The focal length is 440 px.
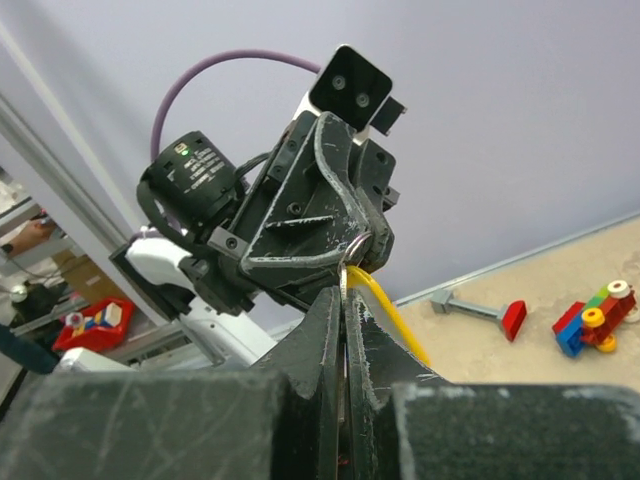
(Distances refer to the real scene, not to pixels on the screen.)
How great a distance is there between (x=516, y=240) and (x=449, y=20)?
0.43 metres

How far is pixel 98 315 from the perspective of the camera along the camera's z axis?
123.6 centimetres

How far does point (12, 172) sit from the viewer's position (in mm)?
707

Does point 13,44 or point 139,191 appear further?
point 13,44

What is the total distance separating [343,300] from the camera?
129mm

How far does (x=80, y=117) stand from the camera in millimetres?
702

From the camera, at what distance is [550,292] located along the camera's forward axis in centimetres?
71.1

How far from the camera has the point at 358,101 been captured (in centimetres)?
27.1

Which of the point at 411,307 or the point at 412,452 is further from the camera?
the point at 411,307

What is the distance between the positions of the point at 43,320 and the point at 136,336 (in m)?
0.51

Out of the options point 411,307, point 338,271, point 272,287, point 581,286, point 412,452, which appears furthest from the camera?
point 411,307

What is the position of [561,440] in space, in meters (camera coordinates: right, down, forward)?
(0.017, 0.014, 0.029)

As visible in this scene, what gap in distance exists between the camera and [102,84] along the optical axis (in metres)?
0.68

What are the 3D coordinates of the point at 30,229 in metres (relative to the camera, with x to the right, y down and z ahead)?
(-0.705, -0.025, 1.097)

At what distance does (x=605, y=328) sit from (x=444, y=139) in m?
0.38

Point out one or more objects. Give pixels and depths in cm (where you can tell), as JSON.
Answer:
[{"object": "block car", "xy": [595, 315], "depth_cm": 58.0}, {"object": "keyring", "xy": [355, 246]}, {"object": "red-headed bolt", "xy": [480, 311], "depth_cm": 72.2}, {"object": "yellow-headed key", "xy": [390, 312]}]

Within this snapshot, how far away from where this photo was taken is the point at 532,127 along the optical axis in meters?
0.71

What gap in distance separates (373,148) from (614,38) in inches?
24.63
